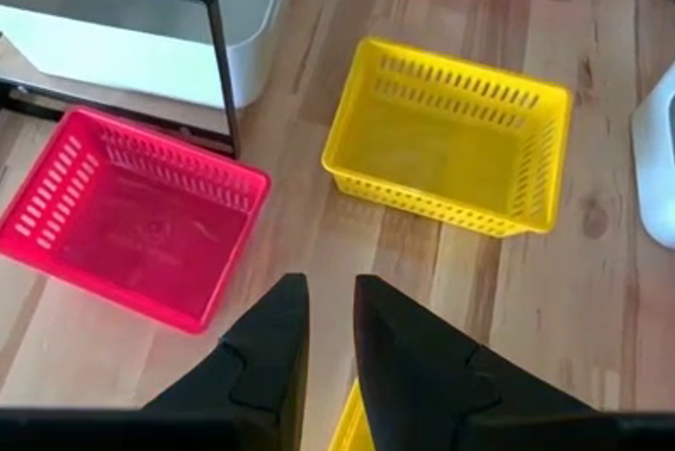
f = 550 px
<question>Horizontally in the image, which side of the gripper is the yellow basket at pixel (449, 131) on?</question>
<answer>right</answer>
<question>To come in line with the stationary gripper, must the red basket at pixel (128, 218) move to the left?</question>
<answer>no</answer>
<question>To drag the red basket at pixel (128, 218) across to the yellow basket at pixel (449, 131), does it go up or down in the image?</question>
<answer>up</answer>
<question>i'm wondering: would 600 mm forward take the fingertips past the red basket at pixel (128, 218)?</question>
<answer>yes</answer>
